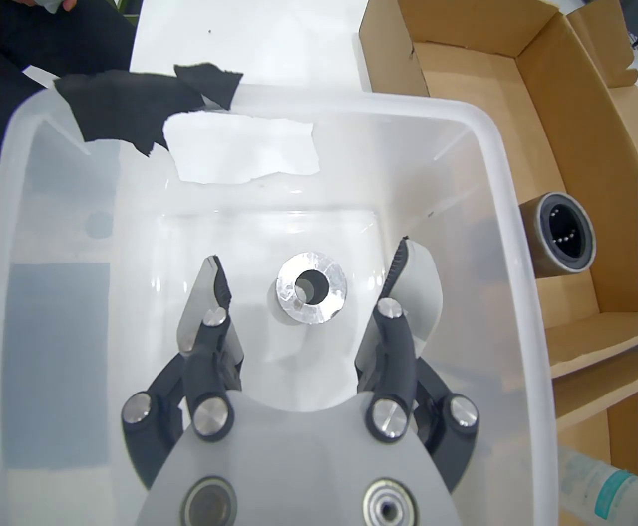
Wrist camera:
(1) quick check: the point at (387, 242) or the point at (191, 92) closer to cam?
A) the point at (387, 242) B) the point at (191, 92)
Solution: B
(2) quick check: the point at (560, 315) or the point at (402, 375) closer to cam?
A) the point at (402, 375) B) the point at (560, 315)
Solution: A
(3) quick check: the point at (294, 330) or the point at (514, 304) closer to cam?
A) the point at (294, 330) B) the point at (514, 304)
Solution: B
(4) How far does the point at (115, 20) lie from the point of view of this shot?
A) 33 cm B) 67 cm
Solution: A
